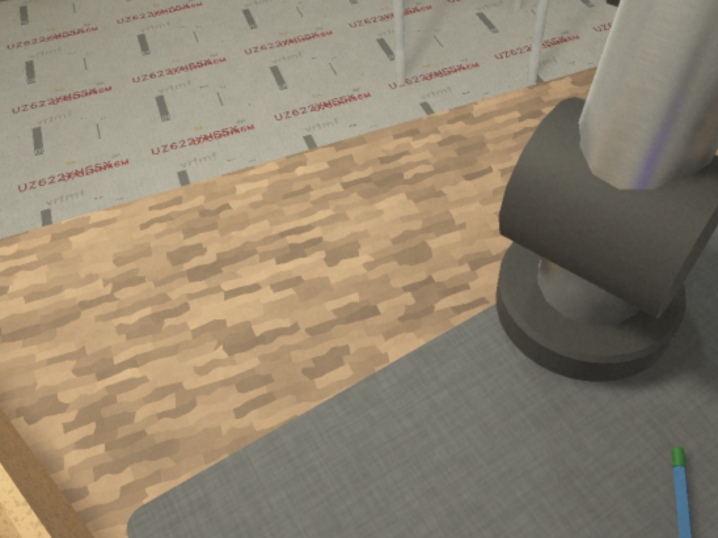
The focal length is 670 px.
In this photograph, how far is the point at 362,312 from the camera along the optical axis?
0.547 meters

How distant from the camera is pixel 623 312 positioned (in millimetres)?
469

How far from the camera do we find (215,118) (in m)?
1.913

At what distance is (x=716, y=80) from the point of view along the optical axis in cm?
34.1

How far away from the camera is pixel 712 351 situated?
19.58 inches

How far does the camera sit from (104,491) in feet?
1.546

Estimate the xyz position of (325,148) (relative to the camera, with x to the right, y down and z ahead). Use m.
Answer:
(-0.033, -0.121, 0.675)

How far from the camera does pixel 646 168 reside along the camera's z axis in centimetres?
37.7

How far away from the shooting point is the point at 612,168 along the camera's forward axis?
38.8 cm

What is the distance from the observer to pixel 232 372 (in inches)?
20.55

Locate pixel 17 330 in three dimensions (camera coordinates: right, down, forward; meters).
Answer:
(-0.278, 0.051, 0.564)

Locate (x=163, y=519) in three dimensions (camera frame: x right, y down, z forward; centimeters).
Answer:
(-13.1, 16.8, 45.5)

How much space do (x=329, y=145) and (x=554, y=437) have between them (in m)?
0.364
